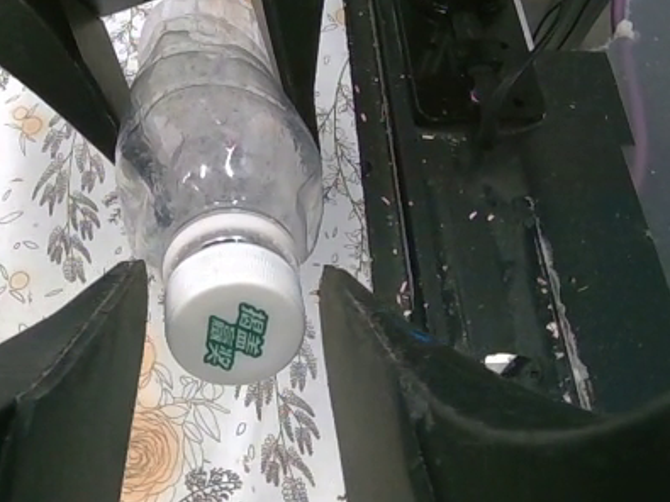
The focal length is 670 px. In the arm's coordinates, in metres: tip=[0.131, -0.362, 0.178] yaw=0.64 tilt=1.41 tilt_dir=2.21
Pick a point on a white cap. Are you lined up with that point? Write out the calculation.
White cap: pixel (236, 307)
Where the gripper would land, going straight down: (233, 279)
Error right in the image: about 0.000 m
Error up in the image: about -0.011 m
Image right, in the arm's axes = (cos(yaw), sin(yaw)) = (cos(0.64), sin(0.64)) = (0.802, 0.597)
Image up, in the arm's axes = (-sin(yaw), cos(yaw)) = (-0.597, 0.802)
Move = error right * image right + error up * image up = 0.000 * (0.802, 0.597) + (-0.011) * (-0.597, 0.802) = (0.007, -0.009) m
Goal = tip + move = (0.131, -0.362) + (0.007, -0.009) = (0.138, -0.371) m
Distance to move = sqrt(0.007^2 + (-0.009)^2) = 0.011 m
Lined up (within 0.02 m)? 0.011 < 0.02, so yes
